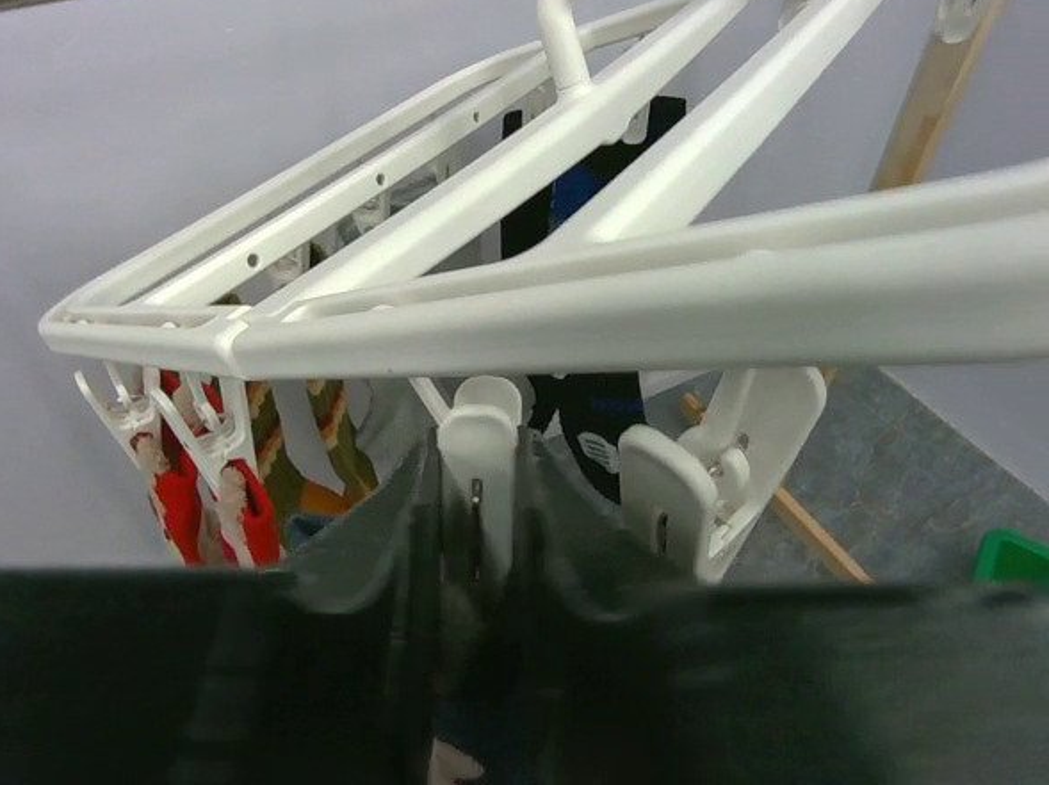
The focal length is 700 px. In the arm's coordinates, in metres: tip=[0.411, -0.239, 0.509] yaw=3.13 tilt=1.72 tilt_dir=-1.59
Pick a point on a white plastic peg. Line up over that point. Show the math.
White plastic peg: at (483, 447)
Going straight down, the gripper lands at: (481, 447)
Offset right in the image ≈ 0.001 m
Offset up in the image ≈ -0.016 m
Image right, in the arm's axes = (cos(yaw), sin(yaw)) = (cos(3.13), sin(3.13)) = (-1.000, 0.012)
Image up, in the arm's axes = (-sin(yaw), cos(yaw)) = (-0.012, -1.000)
Move = offset right × image right + offset up × image up = 0.001 × (-1.000, 0.012) + (-0.016) × (-0.012, -1.000) = (-0.001, 0.016) m
New position = tip + move = (0.411, -0.239) + (-0.001, 0.016) = (0.410, -0.223) m
Length of the move = √((-0.001)² + 0.016²) = 0.016 m
Lined up before moving (within 0.02 m)? 0.016 < 0.02, so yes
